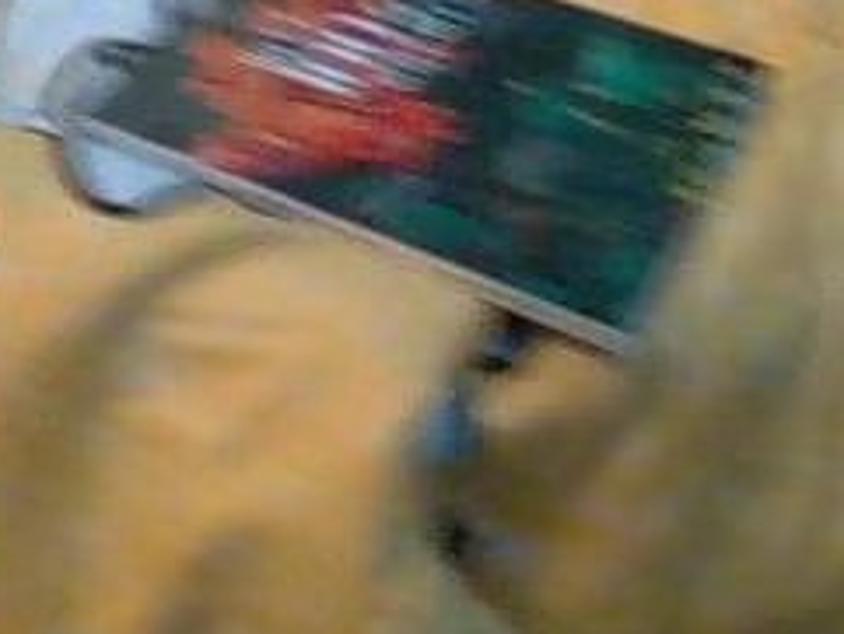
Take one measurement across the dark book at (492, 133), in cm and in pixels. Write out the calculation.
Actual size ≈ 19.9 cm
Opposite edges: (166, 17), (694, 205)
Apparent size = sqrt((694 - 166)^2 + (205 - 17)^2) = 560 px
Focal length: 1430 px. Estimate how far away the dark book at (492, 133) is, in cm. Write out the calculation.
Depth = focal length * actual size / apparent size = 1430 * 19.9 / 560 = 50.8 cm
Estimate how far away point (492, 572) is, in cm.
42.8
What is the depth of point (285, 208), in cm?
43.8
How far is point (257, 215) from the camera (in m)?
0.429
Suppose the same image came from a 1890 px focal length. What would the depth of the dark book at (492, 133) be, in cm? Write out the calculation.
Depth = focal length * actual size / apparent size = 1890 * 19.9 / 560 = 67.2 cm
